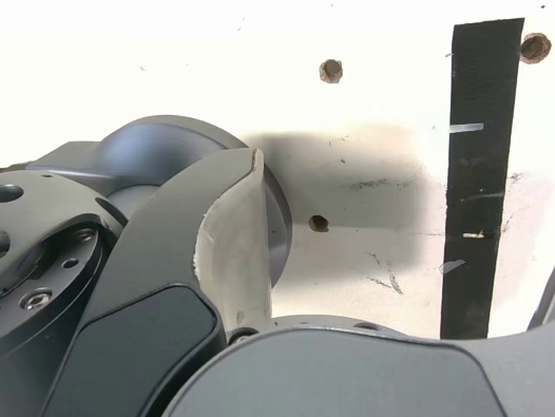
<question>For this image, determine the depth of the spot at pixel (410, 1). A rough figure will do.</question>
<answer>14cm</answer>
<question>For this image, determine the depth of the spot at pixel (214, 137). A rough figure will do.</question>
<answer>17cm</answer>
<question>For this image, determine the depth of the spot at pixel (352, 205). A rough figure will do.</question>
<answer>18cm</answer>
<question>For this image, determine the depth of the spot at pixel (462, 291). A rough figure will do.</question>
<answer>19cm</answer>
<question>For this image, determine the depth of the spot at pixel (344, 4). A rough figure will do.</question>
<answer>14cm</answer>
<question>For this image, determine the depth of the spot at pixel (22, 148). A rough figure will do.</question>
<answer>21cm</answer>
